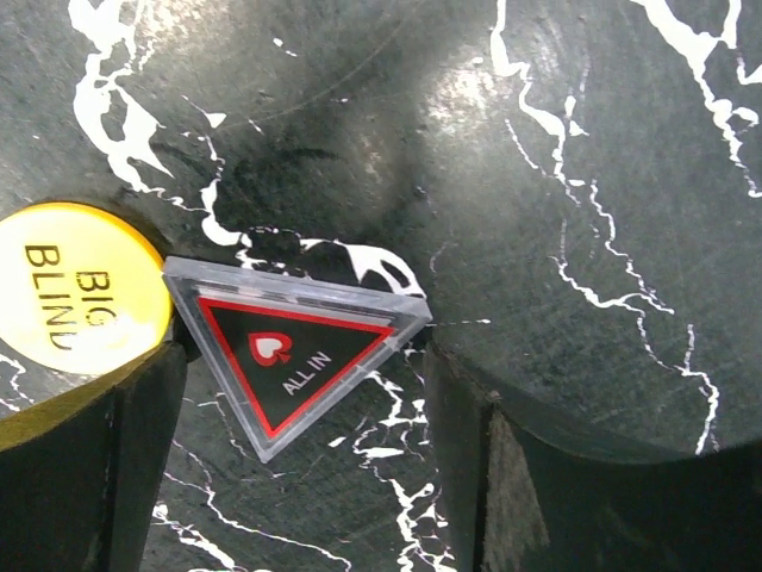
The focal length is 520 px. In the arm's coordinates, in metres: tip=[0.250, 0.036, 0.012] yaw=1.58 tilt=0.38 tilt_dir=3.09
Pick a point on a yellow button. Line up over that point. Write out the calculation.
Yellow button: at (66, 277)
Where the gripper would land: (301, 352)
Error right in the image ≈ -0.060 m
Error up in the image ≈ 0.027 m
Image right, in the arm's axes = (cos(yaw), sin(yaw)) = (cos(1.58), sin(1.58)) = (-0.009, 1.000)
Image up, in the arm's axes = (-sin(yaw), cos(yaw)) = (-1.000, -0.009)
Move = error right × image right + error up × image up = -0.060 × (-0.009, 1.000) + 0.027 × (-1.000, -0.009) = (-0.026, -0.060) m
Goal = tip + move = (0.250, 0.036) + (-0.026, -0.060) = (0.224, -0.024) m
Distance to move = √((-0.026)² + (-0.060)²) = 0.065 m
Lined up before moving (within 0.02 m)? 0.065 ≥ 0.02, so no
